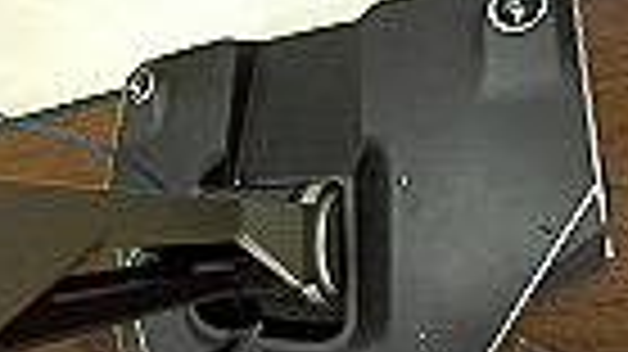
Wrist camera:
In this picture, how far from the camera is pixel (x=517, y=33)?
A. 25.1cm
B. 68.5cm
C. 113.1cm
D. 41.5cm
D
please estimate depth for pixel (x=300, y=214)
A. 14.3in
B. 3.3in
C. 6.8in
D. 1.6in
A
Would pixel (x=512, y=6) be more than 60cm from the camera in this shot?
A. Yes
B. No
B
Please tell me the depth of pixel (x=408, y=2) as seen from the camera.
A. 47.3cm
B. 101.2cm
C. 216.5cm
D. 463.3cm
A
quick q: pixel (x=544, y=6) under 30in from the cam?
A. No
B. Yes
B
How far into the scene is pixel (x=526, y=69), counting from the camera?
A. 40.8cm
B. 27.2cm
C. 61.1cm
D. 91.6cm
A
